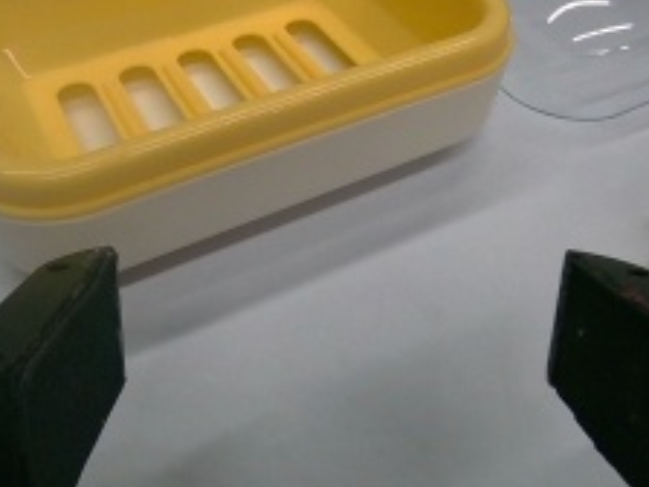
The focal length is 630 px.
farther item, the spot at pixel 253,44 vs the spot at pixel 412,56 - The spot at pixel 253,44
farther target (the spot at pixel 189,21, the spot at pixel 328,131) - The spot at pixel 189,21
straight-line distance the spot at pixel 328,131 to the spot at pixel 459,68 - 34 millimeters
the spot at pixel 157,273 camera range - 140 millimeters
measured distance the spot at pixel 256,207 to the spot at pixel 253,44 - 73 millimeters
